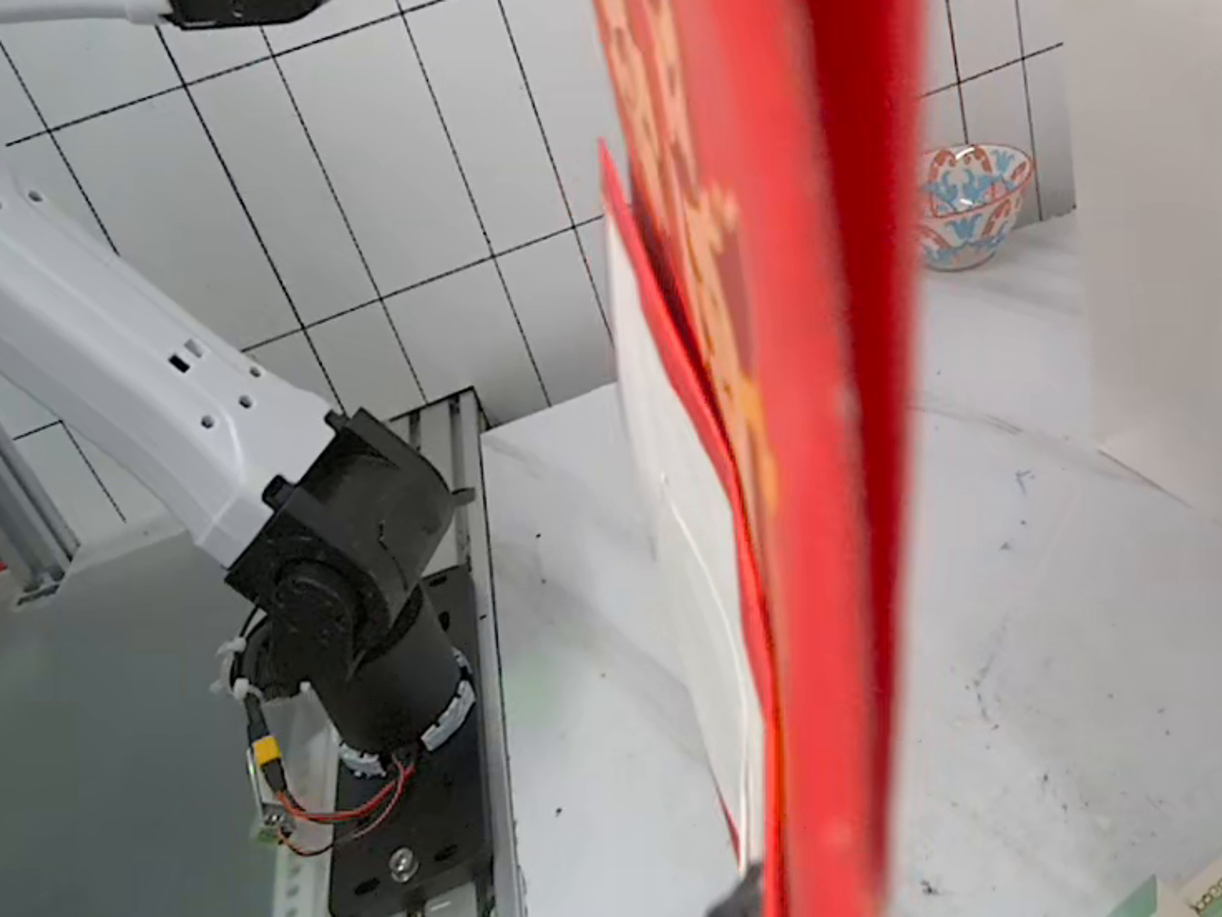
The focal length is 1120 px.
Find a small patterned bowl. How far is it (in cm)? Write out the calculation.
Location: (973, 206)
Edges: (977, 143), (977, 264)
Apparent size = 264 - 143 = 121 px
Actual size ≈ 9.0 cm
Distance from the camera = focal length * actual size / apparent size = 1120 * 9.0 / 121 = 83.3 cm
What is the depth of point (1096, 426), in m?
0.597
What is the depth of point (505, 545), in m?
0.662
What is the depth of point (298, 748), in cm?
54.1
